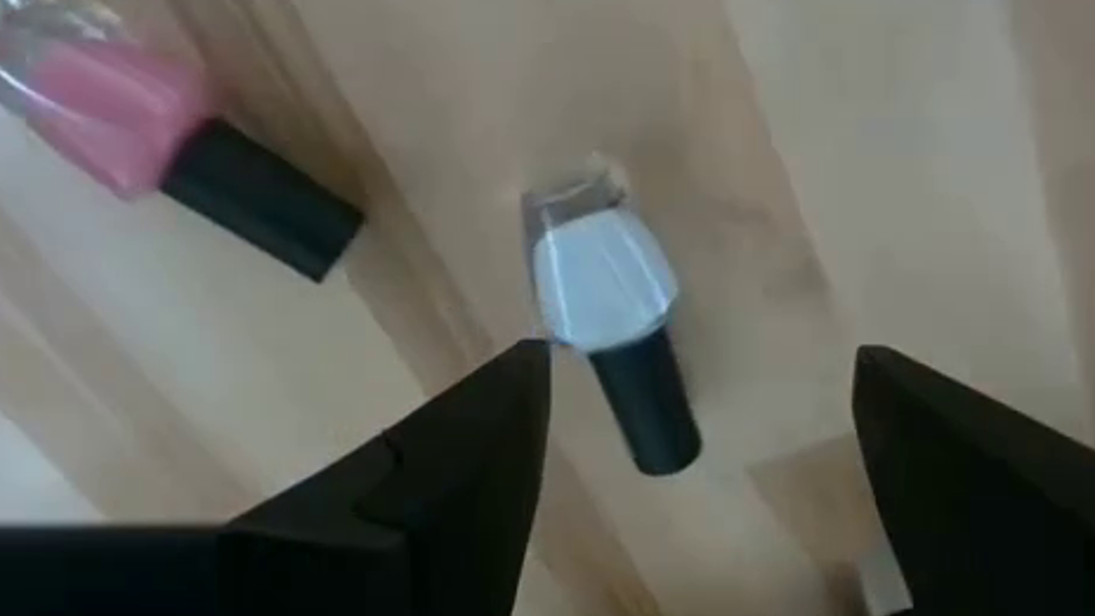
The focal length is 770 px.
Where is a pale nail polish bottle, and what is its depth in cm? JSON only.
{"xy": [612, 317], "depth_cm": 13.4}
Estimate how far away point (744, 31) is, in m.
0.13
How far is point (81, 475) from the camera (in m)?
0.17
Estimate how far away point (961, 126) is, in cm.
13.8
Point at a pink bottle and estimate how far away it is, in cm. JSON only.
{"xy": [135, 135], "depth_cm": 12.2}
